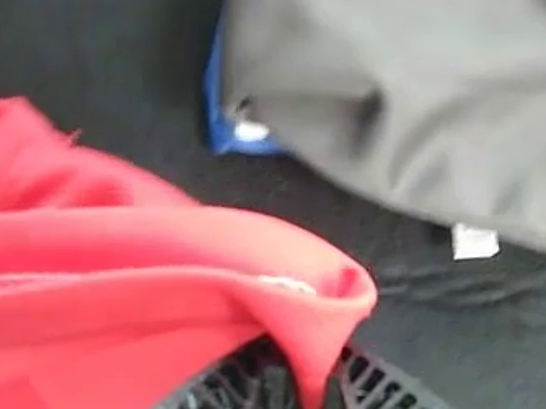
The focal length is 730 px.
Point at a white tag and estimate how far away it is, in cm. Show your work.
Location: (470, 243)
Endpoints: (452, 241), (499, 241)
Apparent span = 499 - 452 = 47 px
Physical span ≈ 1.8 cm
Distance from the camera = focal length · physical span / apparent span = 730 · 1.8 / 47 = 28.0 cm
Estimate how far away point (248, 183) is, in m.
0.269
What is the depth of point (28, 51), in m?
0.262
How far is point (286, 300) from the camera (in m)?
0.124
